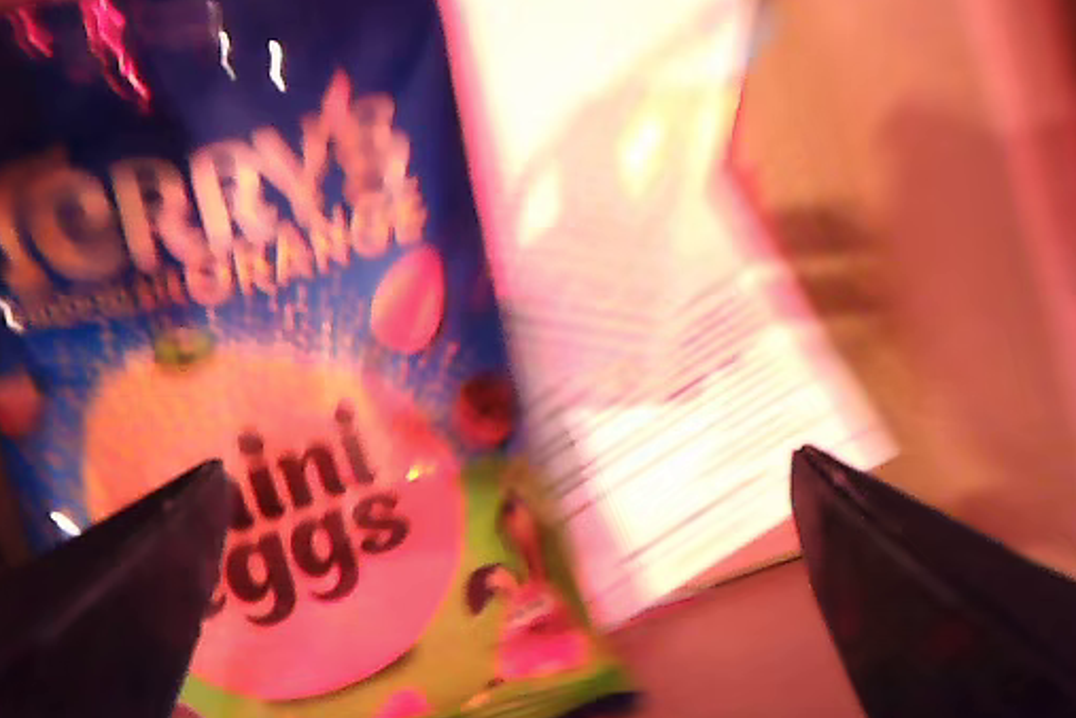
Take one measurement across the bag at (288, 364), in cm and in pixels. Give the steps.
True size ~ 8.7 cm
Endpoints: (2, 445), (495, 307)
Size in pixels = sqrt((495 - 2)**2 + (445 - 307)**2) = 512 px
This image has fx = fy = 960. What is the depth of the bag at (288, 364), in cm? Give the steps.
Distance from the camera = focal length * true size / size in pixels = 960 * 8.7 / 512 = 16.3 cm
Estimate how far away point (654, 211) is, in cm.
16.9
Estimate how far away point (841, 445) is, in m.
0.18
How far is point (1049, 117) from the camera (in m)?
0.17
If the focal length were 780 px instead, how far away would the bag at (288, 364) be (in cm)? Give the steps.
Distance from the camera = focal length * true size / size in pixels = 780 * 8.7 / 512 = 13.3 cm
